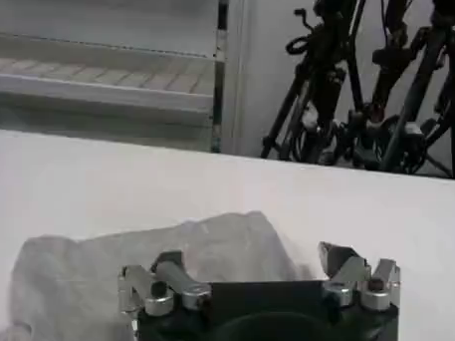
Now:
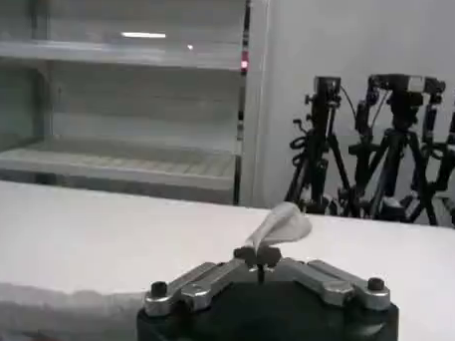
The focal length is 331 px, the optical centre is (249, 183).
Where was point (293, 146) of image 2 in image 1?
[290, 49]
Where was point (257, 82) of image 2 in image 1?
out of view
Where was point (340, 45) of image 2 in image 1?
out of view
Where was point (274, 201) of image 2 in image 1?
[260, 121]
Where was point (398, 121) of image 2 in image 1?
[440, 15]
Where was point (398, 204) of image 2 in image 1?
[419, 131]
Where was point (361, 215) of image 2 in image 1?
[374, 148]
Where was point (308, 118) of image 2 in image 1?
[316, 8]
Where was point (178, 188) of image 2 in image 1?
[139, 105]
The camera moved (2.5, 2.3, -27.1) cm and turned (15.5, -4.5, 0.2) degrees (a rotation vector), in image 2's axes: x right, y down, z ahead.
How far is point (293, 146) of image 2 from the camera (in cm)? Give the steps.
Match in image 1: (290, 49)
Lens distortion: small
Corrected for the turn = (290, 49) rotated by (-15.5, 4.5, -0.2) degrees = (313, 144)
Disparity in x = 313 - 293 = 20 px
Pixels from centre = 313 - 249 = 64 px
Depth = (focal length × move right - pixels from centre × move ahead) / disparity = (331 × 2.5 - 64 × (-27.1)) / 20 = (827.5 - (-1734.4)) / 20 = 2561.9 / 20 = 128.1 cm
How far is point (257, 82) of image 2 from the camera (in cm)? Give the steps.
Match in image 1: out of view, so can't triangulate
Depth by eye ≈ 131.8 cm
